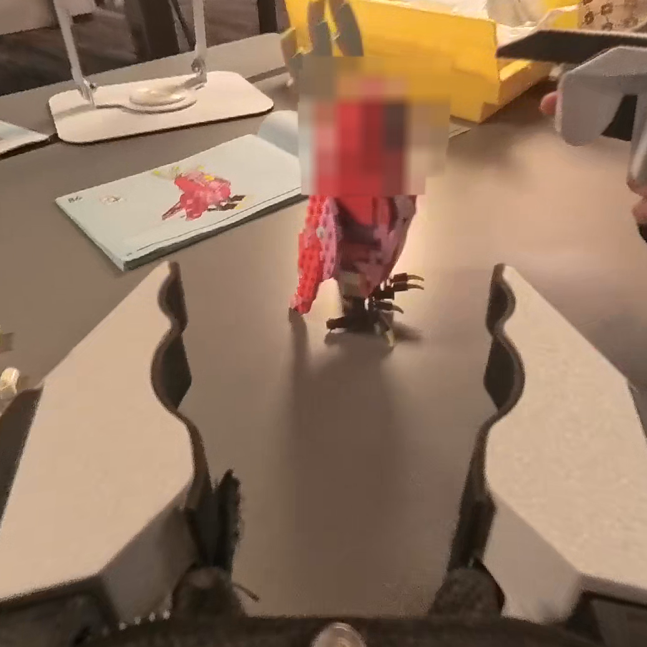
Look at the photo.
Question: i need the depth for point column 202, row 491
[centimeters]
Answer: That's 8cm.

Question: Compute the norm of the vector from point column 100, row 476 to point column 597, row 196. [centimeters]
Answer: It's about 45cm.

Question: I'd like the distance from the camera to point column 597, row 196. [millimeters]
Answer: I'd say 414mm.

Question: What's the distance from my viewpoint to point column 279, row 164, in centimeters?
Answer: Depth: 46cm.

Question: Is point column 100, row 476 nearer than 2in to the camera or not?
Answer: no

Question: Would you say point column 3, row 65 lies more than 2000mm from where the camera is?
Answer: yes

